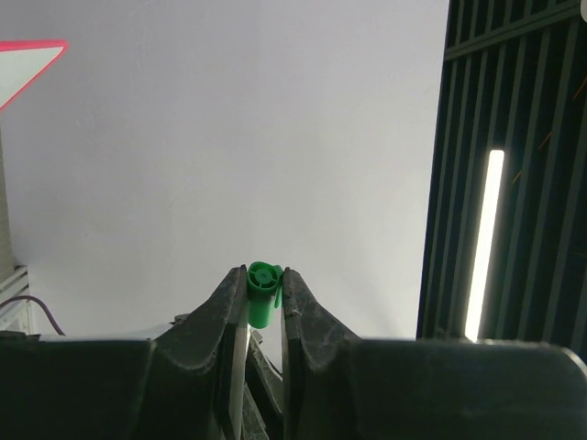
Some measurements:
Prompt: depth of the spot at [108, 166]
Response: Around 31.1 in.

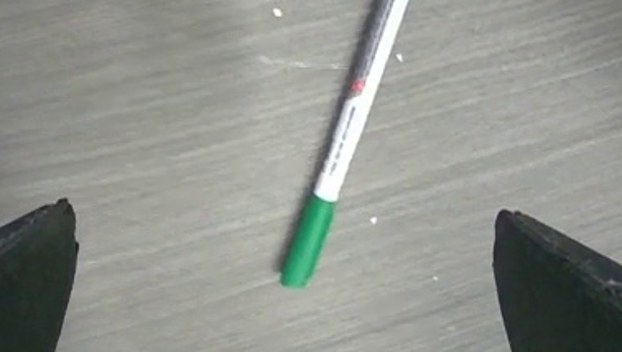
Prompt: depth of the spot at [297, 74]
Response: Around 11.4 in.

